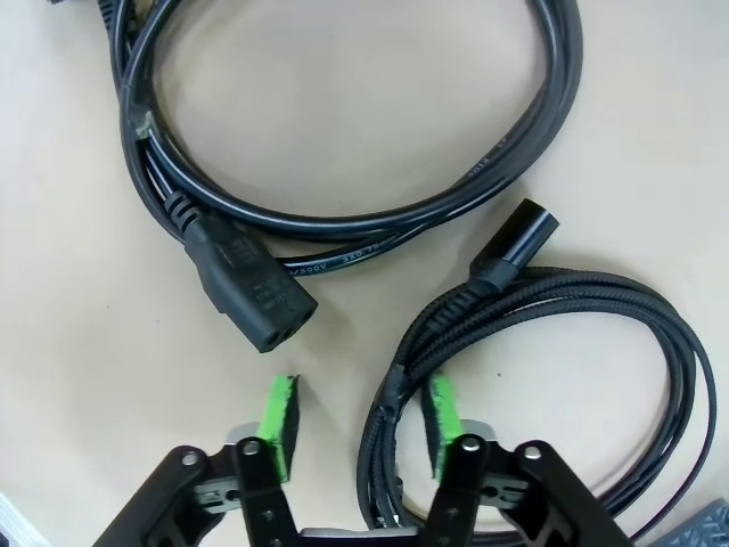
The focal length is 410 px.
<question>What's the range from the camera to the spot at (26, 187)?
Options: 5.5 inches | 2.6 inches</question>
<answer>5.5 inches</answer>
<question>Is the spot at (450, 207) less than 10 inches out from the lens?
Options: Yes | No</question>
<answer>Yes</answer>
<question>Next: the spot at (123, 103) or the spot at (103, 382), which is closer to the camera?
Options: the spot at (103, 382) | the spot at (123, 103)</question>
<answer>the spot at (123, 103)</answer>
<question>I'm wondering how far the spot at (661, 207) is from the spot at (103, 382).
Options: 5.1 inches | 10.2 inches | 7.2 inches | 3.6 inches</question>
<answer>10.2 inches</answer>
